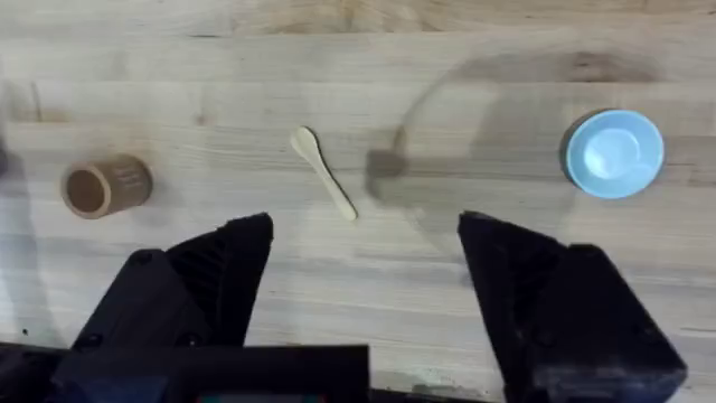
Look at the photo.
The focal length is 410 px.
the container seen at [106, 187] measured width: 5.5 cm
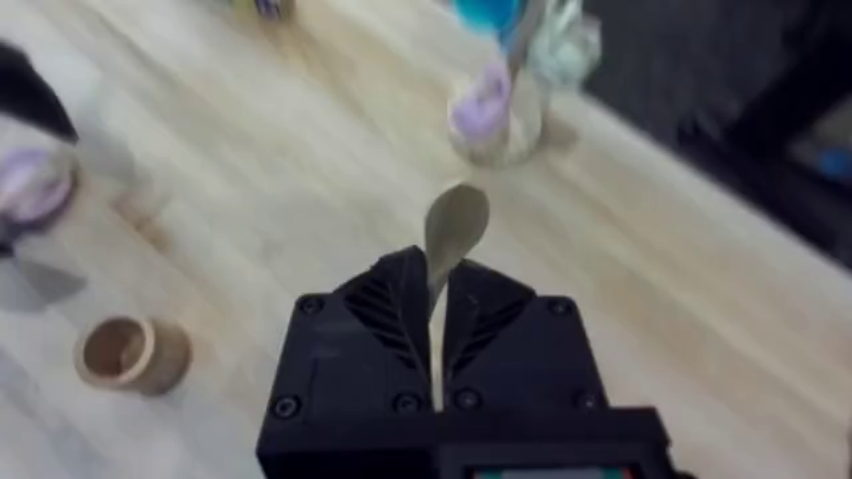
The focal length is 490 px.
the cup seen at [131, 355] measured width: 5.6 cm
